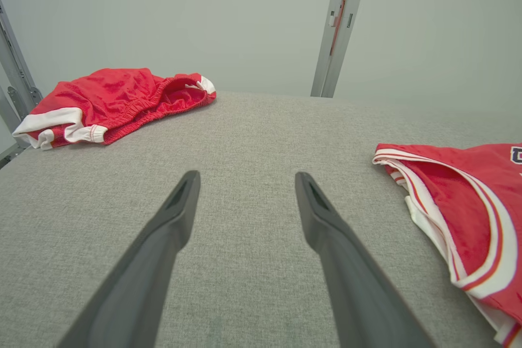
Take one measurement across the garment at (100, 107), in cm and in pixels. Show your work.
Real size ≈ 29.3 cm
Endpoints: (13, 135), (203, 76)
Apparent size = √((203 - 13)² + (135 - 76)²) = 199 px
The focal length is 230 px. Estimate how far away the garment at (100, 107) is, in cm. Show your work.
Depth = focal length × real size / apparent size = 230 × 29.3 / 199 = 33.9 cm
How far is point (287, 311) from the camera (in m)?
0.167
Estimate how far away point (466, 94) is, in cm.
74.2
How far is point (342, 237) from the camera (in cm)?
7.2
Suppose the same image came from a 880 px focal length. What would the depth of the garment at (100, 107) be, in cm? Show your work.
Depth = focal length × real size / apparent size = 880 × 29.3 / 199 = 129.6 cm
